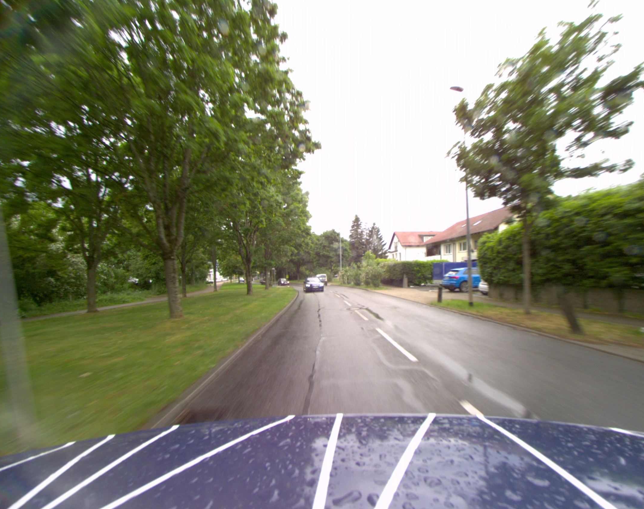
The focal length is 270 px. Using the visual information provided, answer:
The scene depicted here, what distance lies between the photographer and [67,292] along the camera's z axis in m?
22.4

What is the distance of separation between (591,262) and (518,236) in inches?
115

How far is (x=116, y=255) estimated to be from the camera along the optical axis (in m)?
17.6

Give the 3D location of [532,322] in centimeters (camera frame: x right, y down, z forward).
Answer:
(571, 183, 687)

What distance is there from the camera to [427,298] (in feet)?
49.1

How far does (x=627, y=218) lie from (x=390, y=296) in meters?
12.5

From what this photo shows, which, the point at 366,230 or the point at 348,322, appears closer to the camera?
the point at 348,322

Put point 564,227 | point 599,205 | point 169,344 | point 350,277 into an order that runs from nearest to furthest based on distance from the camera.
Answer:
point 169,344, point 599,205, point 564,227, point 350,277

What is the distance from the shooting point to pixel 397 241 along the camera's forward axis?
200 feet

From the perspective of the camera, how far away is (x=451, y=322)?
820 centimetres

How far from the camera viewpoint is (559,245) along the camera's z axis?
8.66 metres

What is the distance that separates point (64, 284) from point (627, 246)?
106 feet

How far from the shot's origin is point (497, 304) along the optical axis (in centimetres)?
1085

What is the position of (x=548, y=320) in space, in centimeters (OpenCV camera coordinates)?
(617, 179, 685)

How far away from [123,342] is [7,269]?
16309 millimetres

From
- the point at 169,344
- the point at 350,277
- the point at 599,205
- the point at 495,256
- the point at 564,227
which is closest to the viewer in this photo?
the point at 169,344

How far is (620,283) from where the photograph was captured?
23.0 ft

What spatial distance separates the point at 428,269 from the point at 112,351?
80.3 feet

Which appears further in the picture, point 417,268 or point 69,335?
point 417,268

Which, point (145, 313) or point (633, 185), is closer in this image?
point (633, 185)

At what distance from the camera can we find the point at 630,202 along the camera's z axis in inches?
272

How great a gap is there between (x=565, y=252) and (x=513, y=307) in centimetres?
250

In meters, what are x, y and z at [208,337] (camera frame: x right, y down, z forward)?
(-3.05, 2.27, 7.51)
